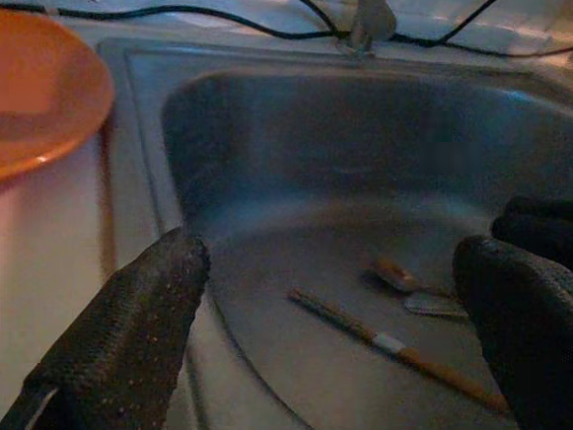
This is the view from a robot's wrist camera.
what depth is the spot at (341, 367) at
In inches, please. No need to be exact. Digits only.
13
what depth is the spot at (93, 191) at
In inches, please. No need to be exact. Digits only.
7
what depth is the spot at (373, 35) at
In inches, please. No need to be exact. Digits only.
16
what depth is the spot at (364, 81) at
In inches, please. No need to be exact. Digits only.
16
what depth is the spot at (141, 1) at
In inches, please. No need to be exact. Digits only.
15
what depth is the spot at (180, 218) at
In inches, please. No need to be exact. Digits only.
7
